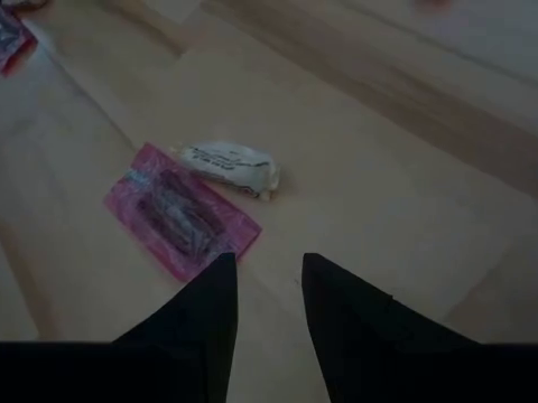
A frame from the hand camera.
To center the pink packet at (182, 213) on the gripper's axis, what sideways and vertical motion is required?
5 centimetres left, 3 centimetres down

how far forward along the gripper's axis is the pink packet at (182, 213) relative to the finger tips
about 12 centimetres

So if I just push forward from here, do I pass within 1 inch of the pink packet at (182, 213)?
no

